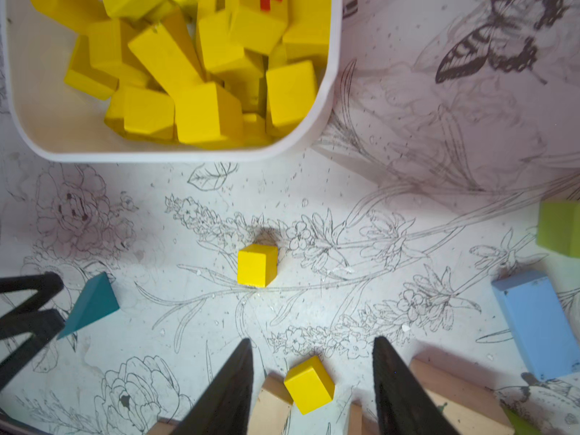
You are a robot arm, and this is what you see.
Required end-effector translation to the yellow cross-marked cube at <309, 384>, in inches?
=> 0.1 inches left; 4.6 inches down; 2.2 inches forward
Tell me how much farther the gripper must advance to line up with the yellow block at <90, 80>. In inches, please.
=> Approximately 6.3 inches
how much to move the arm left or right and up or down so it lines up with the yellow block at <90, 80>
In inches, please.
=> 7.2 inches left; 3.5 inches up
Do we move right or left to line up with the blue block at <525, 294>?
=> Right
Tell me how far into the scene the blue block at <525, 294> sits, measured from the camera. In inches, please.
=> Approximately 6.2 inches
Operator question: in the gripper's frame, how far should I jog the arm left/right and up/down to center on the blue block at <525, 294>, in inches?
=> 5.4 inches right; 1.0 inches down
